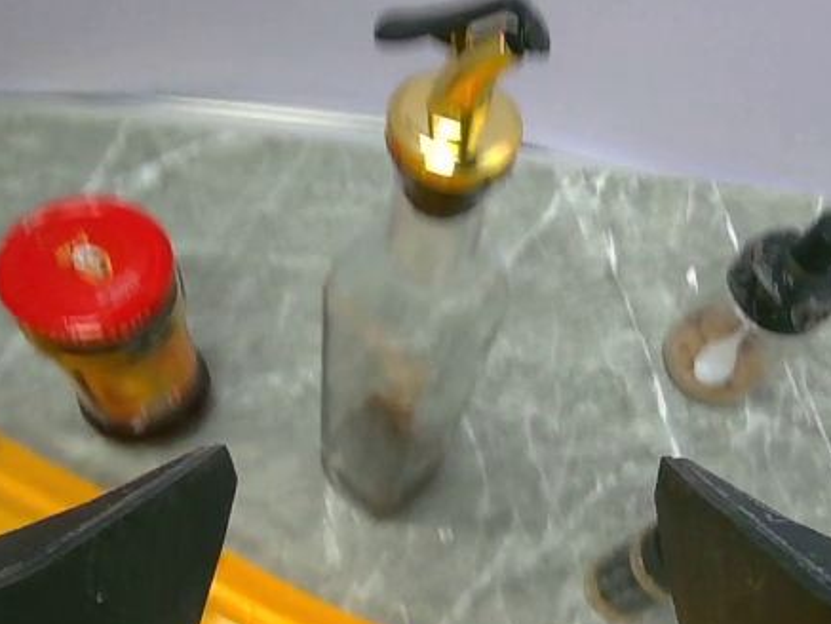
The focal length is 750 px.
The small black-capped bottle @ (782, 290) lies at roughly 38.5 centimetres from the camera.
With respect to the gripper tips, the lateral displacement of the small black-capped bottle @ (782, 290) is 16.4 centimetres right.
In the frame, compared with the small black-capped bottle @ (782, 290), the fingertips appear lower.
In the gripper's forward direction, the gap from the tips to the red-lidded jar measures 12.9 centimetres.
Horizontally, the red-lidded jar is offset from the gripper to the left.
